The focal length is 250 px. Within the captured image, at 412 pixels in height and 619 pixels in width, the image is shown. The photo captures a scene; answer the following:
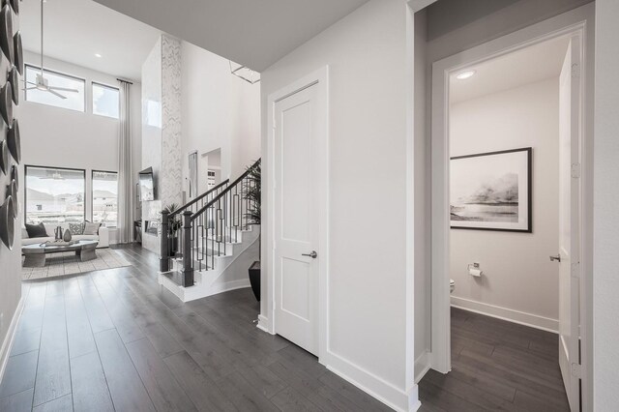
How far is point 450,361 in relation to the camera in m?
2.08

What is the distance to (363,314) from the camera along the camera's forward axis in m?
1.81

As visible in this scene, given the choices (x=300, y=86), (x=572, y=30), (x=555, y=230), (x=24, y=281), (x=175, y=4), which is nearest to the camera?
(x=572, y=30)

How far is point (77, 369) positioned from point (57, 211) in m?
8.32

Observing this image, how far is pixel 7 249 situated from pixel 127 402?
6.10 ft

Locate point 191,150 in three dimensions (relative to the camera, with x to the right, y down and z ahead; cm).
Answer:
(-311, -147, 667)

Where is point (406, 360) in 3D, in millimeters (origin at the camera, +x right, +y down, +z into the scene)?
(606, 962, 1574)

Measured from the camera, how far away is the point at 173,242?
6.04 m

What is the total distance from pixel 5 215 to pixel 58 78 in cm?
906

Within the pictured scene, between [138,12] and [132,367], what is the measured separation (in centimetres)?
273

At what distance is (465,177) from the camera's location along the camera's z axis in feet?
11.2

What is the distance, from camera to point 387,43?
1.67 metres

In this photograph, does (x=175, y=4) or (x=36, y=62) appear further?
(x=36, y=62)

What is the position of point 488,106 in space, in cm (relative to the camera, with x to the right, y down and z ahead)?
(228, -126, 321)

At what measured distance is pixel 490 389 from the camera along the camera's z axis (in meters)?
1.82

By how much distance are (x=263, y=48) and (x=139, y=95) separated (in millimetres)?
9547

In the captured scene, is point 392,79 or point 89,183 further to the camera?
point 89,183

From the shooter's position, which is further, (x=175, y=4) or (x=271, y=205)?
(x=271, y=205)

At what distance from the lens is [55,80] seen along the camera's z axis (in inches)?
310

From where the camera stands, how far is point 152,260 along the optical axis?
236 inches

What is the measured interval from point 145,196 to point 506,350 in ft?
29.2

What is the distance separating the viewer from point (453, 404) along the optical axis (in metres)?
1.67

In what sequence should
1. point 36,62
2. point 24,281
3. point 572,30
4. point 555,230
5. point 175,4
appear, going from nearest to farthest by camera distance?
1. point 572,30
2. point 175,4
3. point 555,230
4. point 24,281
5. point 36,62
